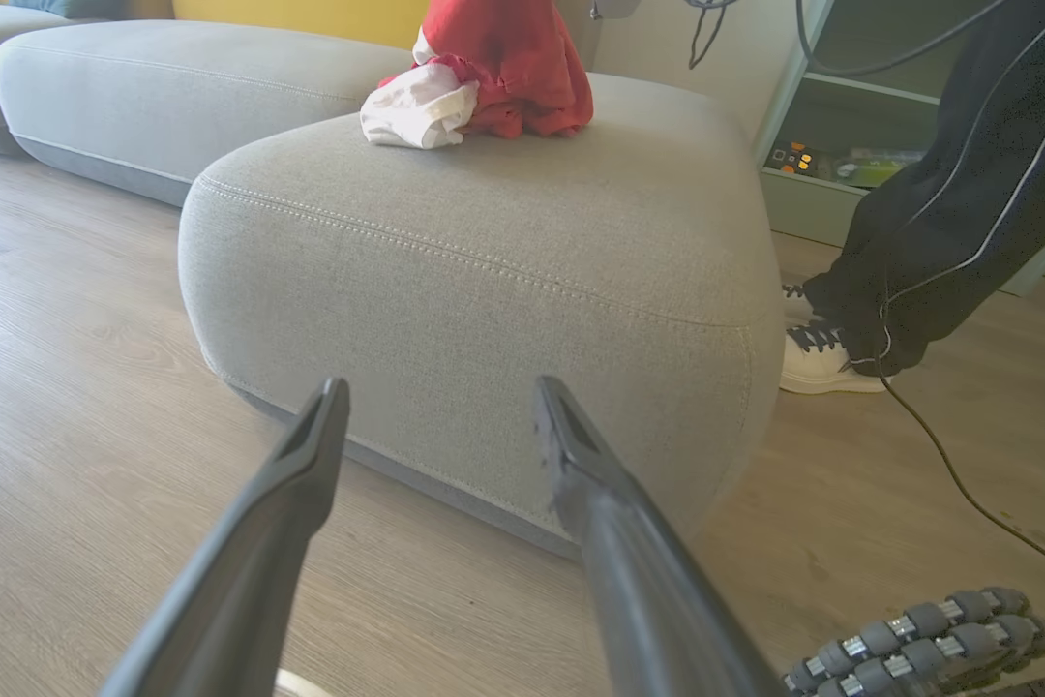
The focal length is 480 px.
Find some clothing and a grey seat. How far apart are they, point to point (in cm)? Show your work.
Clothing: pixel (506, 68), depth: about 43.5 cm
Grey seat: pixel (466, 243), depth: about 36.6 cm
Offset in the image plane: about 18.0 cm
Depth offset = 43.5 - 36.6 = 6.9 cm
Distance = sqrt(offset in the image plane^2 + depth offset^2) = sqrt(18.0^2 + 6.9^2) = 19.3 cm
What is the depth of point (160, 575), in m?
0.474
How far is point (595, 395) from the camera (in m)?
0.343
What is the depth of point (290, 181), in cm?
43.2
